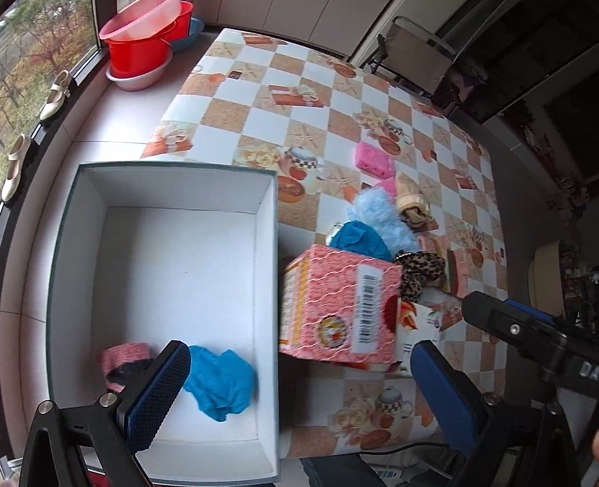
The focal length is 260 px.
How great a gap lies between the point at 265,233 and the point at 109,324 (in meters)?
0.207

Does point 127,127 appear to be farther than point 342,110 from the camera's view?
Yes

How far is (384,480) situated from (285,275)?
1.174 m

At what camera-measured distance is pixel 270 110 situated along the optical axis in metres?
0.391

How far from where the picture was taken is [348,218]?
37.8cm

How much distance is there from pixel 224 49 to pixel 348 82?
0.264 meters

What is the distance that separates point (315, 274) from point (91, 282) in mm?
255

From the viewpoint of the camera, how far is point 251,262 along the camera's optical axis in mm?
306

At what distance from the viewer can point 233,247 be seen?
30.5 cm

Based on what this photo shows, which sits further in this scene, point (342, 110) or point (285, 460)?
point (285, 460)

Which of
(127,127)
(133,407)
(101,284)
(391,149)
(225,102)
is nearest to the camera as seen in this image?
(133,407)

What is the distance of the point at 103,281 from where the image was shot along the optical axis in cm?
23.9

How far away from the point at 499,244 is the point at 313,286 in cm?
60.6

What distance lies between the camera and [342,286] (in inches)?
6.86

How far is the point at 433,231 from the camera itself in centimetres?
43.8

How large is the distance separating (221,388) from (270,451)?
7.6cm

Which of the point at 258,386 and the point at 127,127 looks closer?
the point at 258,386

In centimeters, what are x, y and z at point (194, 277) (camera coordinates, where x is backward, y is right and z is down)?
(-27.8, -11.9, 3.7)

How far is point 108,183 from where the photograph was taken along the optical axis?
8.63 inches

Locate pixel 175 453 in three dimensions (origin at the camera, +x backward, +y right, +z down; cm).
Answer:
(-18.0, -12.8, 20.9)

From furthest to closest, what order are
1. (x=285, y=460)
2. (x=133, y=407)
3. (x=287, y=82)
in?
(x=285, y=460) → (x=287, y=82) → (x=133, y=407)

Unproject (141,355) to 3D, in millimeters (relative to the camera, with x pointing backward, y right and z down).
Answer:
(-208, -158, 107)

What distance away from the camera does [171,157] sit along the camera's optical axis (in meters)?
0.313
